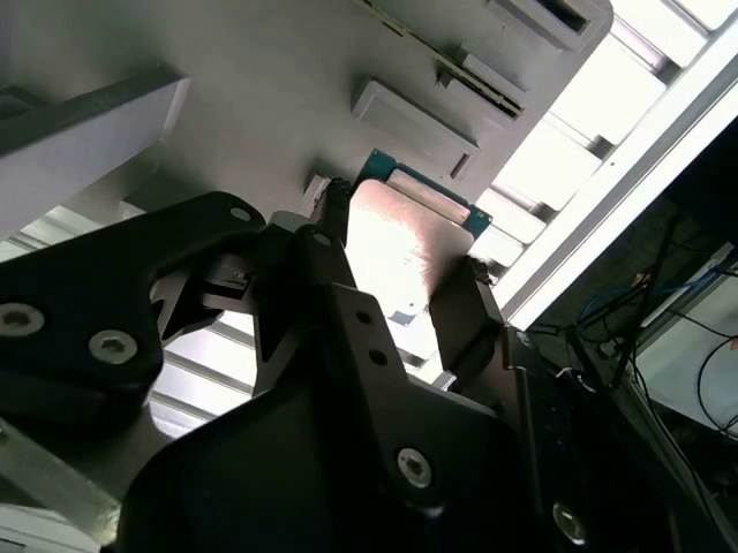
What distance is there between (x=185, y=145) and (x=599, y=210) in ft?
0.680

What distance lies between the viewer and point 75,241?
0.078 metres

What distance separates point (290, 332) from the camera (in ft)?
0.315

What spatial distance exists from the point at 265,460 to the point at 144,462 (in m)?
0.016

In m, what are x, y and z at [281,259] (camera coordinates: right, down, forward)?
(-0.020, -0.003, 0.107)

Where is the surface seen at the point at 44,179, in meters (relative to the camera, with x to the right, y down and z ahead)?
(-0.089, -0.026, 0.125)

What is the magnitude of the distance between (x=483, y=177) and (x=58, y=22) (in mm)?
196

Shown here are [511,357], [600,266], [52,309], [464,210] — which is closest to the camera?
[52,309]

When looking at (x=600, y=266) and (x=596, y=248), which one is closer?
(x=596, y=248)

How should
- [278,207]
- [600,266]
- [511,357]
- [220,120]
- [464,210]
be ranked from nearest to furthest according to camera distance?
[511,357] < [464,210] < [220,120] < [278,207] < [600,266]

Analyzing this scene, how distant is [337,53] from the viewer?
19.1 centimetres

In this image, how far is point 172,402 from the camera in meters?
0.317

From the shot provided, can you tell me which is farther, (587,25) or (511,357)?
(587,25)

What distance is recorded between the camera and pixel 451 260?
6.00 inches

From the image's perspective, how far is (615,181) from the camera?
0.226 metres

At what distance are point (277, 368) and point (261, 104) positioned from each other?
14.7cm

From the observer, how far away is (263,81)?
0.650 feet

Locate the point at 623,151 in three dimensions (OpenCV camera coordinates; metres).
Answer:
(0.123, -0.059, 0.217)

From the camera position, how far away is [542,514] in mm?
65

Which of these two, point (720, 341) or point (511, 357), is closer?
point (511, 357)

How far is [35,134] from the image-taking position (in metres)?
0.116

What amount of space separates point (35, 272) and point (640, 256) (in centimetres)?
135.1

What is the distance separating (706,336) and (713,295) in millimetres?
134
